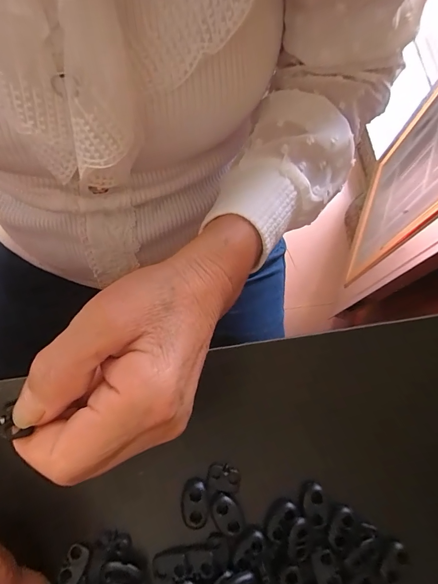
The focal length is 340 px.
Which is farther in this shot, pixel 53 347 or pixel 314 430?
pixel 314 430

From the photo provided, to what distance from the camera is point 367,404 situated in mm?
547

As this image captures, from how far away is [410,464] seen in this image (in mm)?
474

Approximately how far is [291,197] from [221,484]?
0.568 ft

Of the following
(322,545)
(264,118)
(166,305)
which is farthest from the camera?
(264,118)

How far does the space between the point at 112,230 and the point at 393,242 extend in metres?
0.534

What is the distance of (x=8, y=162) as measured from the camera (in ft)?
0.752

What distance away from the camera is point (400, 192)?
73.2 centimetres

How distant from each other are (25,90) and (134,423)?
0.552ft

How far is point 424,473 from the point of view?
0.458 meters

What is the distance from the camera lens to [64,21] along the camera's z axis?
0.150 metres

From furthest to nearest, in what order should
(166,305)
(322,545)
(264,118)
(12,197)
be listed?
(12,197) → (264,118) → (322,545) → (166,305)

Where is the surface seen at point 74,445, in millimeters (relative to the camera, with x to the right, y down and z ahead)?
(-54, 58, 126)

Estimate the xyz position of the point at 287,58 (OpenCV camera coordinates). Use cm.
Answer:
(5.0, -17.0, 24.6)

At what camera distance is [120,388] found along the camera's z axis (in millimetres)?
132

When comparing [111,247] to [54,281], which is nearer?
[111,247]

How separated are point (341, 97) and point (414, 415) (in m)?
0.435

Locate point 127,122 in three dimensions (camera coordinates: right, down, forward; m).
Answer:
(-0.051, -0.094, 0.186)

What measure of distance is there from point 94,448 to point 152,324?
2.04 inches

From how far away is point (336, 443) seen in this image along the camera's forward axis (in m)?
0.570

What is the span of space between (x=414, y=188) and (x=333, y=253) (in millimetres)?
450

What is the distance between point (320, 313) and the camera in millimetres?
1055

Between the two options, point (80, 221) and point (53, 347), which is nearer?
point (53, 347)
